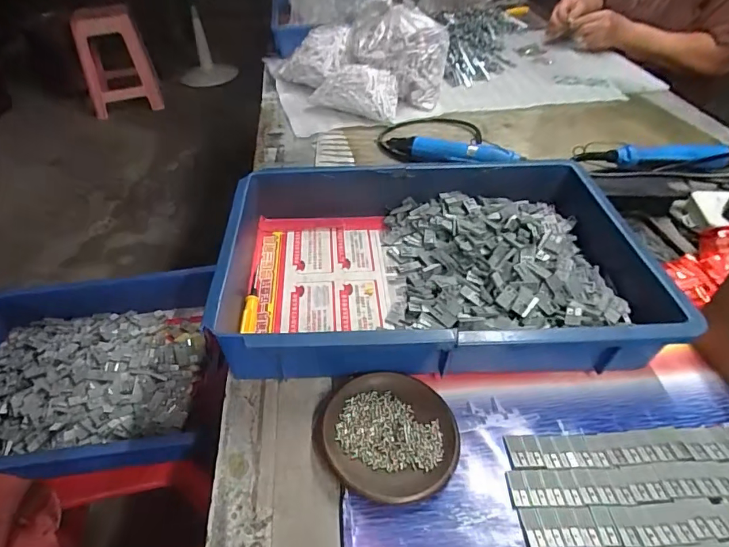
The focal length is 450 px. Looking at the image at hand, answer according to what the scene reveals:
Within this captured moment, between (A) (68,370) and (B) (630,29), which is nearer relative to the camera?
(A) (68,370)

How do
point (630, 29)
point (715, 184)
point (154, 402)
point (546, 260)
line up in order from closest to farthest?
point (546, 260)
point (154, 402)
point (715, 184)
point (630, 29)

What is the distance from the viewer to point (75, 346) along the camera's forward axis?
0.633m

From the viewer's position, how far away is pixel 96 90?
2.352 meters

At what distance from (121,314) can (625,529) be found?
688 mm

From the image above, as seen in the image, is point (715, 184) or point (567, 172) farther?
point (715, 184)

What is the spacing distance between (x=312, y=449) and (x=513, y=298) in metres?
0.255

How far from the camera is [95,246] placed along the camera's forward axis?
169.9 cm

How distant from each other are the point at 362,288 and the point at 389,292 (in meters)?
0.032

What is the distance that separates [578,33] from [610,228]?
2.562 feet

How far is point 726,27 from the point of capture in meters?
1.036

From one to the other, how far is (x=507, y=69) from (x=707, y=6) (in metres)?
0.439

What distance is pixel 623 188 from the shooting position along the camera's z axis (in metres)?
0.635

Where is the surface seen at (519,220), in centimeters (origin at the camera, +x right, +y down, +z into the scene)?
(18.4, -6.4, 55.7)

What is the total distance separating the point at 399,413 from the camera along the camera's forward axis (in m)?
0.405

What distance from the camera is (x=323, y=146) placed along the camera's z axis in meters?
0.785

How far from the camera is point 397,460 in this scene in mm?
375

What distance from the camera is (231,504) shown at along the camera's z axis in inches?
13.78

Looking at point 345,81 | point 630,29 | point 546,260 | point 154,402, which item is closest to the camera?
point 546,260

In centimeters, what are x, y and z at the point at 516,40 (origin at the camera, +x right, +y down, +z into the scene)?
(38.9, -59.9, 119.2)

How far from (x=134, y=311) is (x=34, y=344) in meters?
0.146

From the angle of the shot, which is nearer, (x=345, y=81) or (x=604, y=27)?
(x=345, y=81)

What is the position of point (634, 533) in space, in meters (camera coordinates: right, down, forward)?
(0.198, 0.192, 0.348)
